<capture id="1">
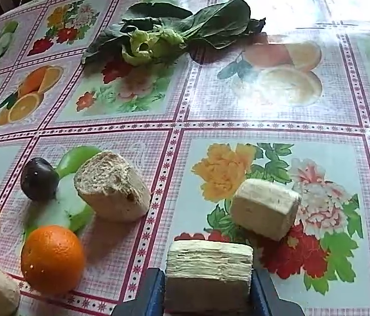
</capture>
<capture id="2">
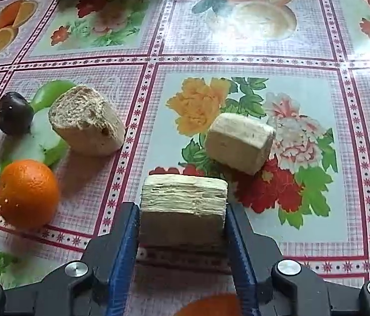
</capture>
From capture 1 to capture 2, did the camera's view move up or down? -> down
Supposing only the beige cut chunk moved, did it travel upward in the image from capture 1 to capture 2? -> yes
